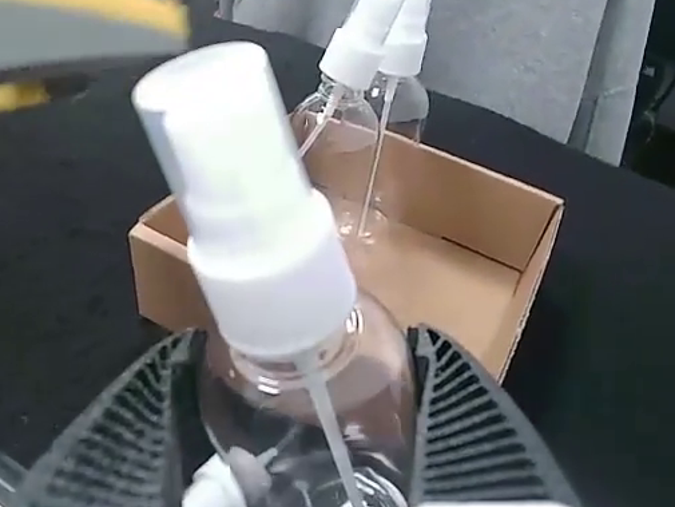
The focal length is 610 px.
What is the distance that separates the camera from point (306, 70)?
0.472 m

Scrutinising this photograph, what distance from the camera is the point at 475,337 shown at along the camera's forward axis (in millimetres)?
302

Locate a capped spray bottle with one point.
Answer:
[289, 423]

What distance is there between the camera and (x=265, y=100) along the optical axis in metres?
0.084

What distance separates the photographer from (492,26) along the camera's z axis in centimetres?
56.1

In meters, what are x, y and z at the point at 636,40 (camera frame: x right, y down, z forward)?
(0.266, -0.189, 0.549)

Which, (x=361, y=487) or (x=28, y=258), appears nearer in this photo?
(x=361, y=487)

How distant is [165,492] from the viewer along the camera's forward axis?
0.288ft

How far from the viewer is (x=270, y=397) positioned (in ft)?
0.352

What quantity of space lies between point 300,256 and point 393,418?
38 mm

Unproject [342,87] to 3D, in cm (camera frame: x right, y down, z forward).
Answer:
(0.2, -7.1, 25.6)

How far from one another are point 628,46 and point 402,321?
15.72 inches

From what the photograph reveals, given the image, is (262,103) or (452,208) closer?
(262,103)

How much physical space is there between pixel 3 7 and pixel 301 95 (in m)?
0.337

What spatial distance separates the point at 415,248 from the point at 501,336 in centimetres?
8.2

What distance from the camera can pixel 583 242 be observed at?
0.370 metres

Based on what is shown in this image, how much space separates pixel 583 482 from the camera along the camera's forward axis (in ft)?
0.836
